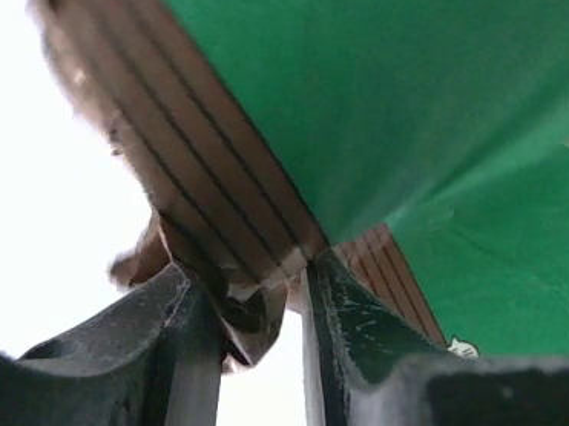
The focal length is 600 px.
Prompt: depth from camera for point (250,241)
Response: 0.113 m

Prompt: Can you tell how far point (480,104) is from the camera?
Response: 0.116 m

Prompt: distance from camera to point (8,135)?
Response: 0.425 m

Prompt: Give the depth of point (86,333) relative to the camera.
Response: 0.083 m

